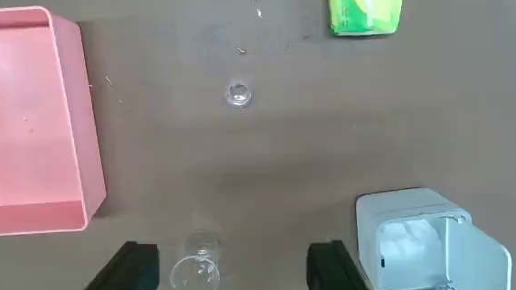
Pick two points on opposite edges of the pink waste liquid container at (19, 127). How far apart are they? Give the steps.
Physical size ≈ 32.7 cm
Edge pixels: (36, 6), (36, 233)
Apparent size = 233 − 6 = 227 px
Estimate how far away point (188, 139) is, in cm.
60.1
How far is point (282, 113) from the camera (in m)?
0.596
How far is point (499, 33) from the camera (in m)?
0.579
